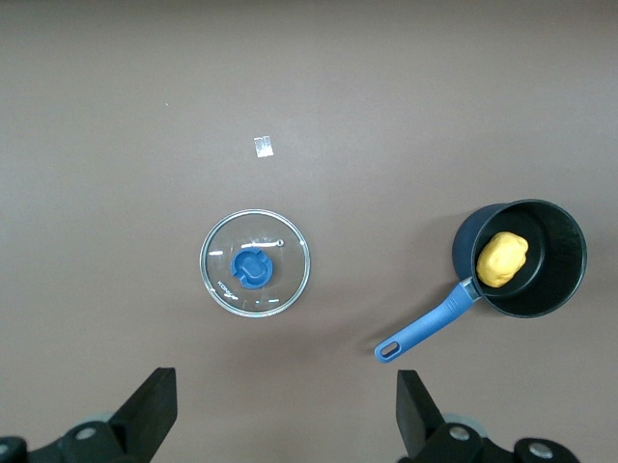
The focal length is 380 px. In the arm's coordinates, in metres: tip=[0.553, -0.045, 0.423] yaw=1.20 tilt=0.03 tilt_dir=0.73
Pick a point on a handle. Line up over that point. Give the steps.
Handle: at (464, 294)
Where the gripper would land: (297, 247)
Gap right in the image ≈ 0.236 m
Gap up in the image ≈ -0.064 m
Image right, in the arm's axes = (cos(yaw), sin(yaw)) = (cos(1.20), sin(1.20)) = (0.362, 0.932)
Image up, in the arm's axes = (-sin(yaw), cos(yaw)) = (-0.932, 0.362)
Move = gap right × image right + gap up × image up = 0.236 × (0.362, 0.932) + (-0.064) × (-0.932, 0.362) = (0.145, 0.197) m
Goal = tip + move = (0.553, -0.045) + (0.145, 0.197) = (0.698, 0.152) m
Length of the move = √(0.145² + 0.197²) = 0.245 m
Lined up before the move (within 0.02 m)? 0.245 ≥ 0.02, so no
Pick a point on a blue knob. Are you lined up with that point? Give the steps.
Blue knob: at (252, 265)
Where the gripper would land: (297, 247)
Gap right in the image ≈ -0.064 m
Gap up in the image ≈ -0.017 m
Image right, in the arm's axes = (cos(yaw), sin(yaw)) = (cos(1.20), sin(1.20)) = (0.362, 0.932)
Image up, in the arm's axes = (-sin(yaw), cos(yaw)) = (-0.932, 0.362)
Move = gap right × image right + gap up × image up = -0.064 × (0.362, 0.932) + (-0.017) × (-0.932, 0.362) = (-0.007, -0.066) m
Goal = tip + move = (0.553, -0.045) + (-0.007, -0.066) = (0.546, -0.111) m
Length of the move = √((-0.007)² + (-0.066)²) = 0.066 m
Lined up (within 0.02 m)? 0.066 ≥ 0.02, so no
